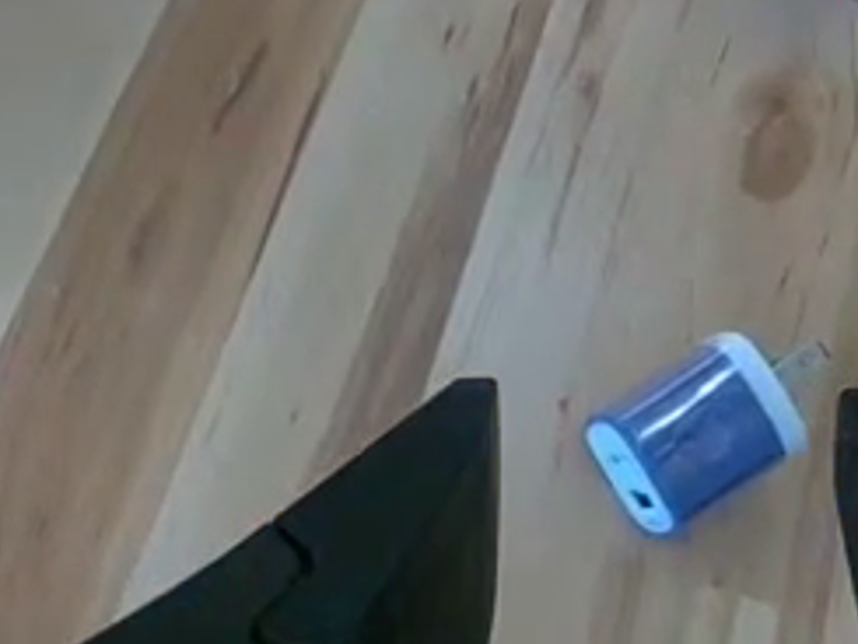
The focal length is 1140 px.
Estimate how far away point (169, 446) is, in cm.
23.6
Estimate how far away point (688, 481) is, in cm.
22.5
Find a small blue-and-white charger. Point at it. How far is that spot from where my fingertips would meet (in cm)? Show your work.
Where the fingertips would meet: pixel (669, 451), depth: about 11.0 cm
Small blue-and-white charger: pixel (691, 435), depth: about 22.7 cm
Forward = object depth - fingertip depth = 22.7 - 11.0 = 11.7 cm
Right of the fingertips: about 1.5 cm
Down from the fingertips: about 1.8 cm
Straight-line distance = sqrt(forward^2 + right^2 + down^2) = sqrt(11.7^2 + 1.5^2 + 1.8^2) = 11.9 cm
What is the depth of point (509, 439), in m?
0.249
